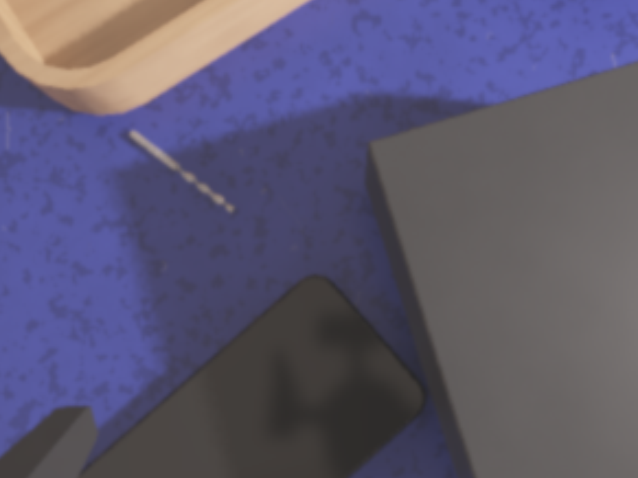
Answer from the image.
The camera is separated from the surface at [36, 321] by 0.22 metres.
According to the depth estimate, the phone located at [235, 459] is 0.20 metres from the camera.
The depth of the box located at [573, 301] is 0.16 metres.
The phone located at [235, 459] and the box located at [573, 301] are 0.14 metres apart.
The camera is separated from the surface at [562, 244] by 0.16 metres.
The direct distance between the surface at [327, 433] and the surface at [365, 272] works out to 0.07 metres.
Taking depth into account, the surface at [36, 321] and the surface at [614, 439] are 0.22 metres apart.
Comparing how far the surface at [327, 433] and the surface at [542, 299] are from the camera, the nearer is the surface at [542, 299].
